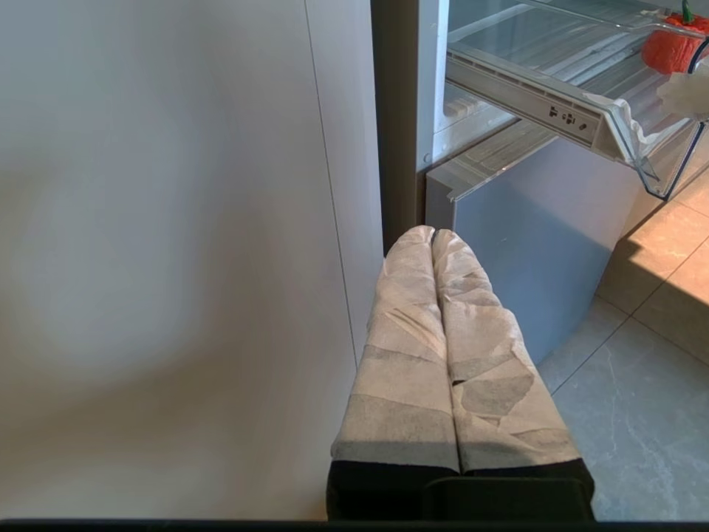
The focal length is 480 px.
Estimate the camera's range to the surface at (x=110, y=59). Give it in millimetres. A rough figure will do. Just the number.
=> 310
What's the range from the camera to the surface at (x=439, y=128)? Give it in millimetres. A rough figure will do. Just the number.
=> 539
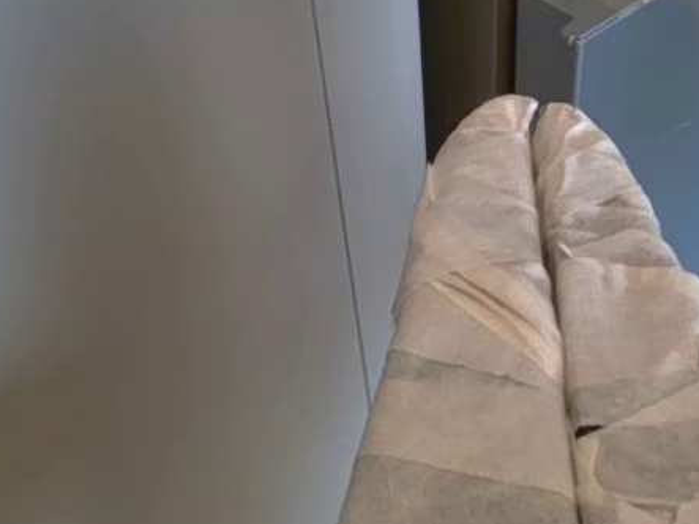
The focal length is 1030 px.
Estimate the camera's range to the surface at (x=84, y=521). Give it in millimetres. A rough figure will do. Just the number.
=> 623
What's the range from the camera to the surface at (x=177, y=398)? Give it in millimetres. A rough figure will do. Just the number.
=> 611
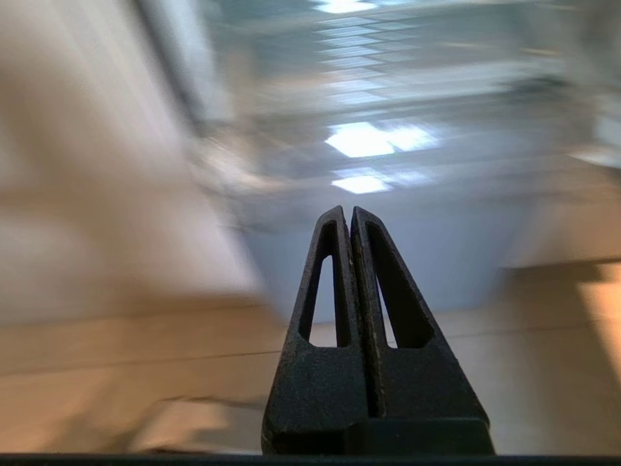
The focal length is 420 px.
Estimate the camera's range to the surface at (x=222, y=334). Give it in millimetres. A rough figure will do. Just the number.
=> 1279
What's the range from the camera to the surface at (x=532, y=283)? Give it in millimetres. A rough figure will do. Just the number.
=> 1241
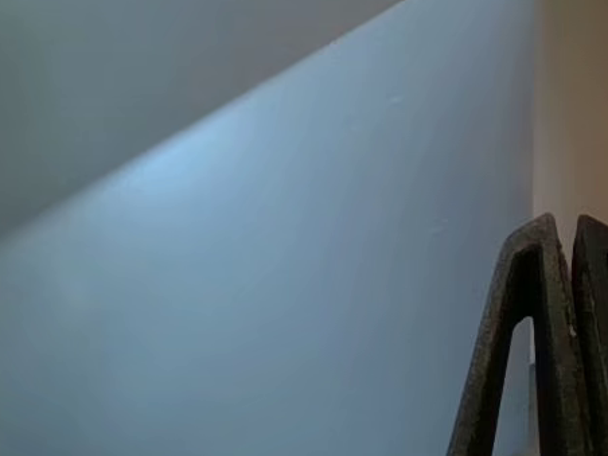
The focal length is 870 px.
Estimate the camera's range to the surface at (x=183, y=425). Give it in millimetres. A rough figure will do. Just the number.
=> 901
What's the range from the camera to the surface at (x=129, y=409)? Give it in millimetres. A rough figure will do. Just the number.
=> 861
